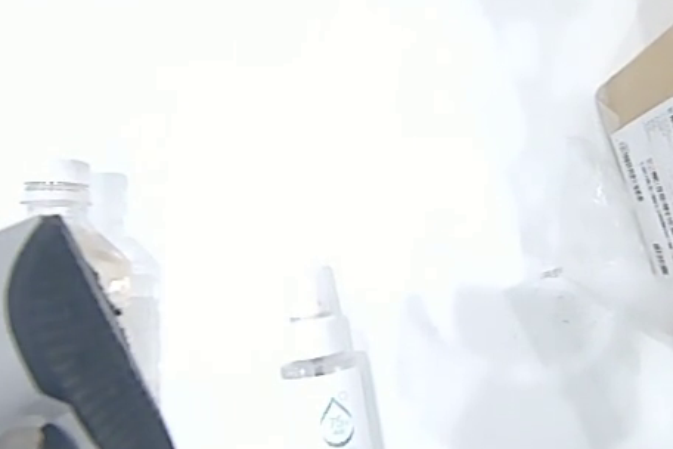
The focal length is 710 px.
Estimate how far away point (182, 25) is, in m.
0.38
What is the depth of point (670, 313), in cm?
36.8
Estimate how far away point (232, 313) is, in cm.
37.6
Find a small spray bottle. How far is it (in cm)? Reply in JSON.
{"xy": [331, 418], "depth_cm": 33.6}
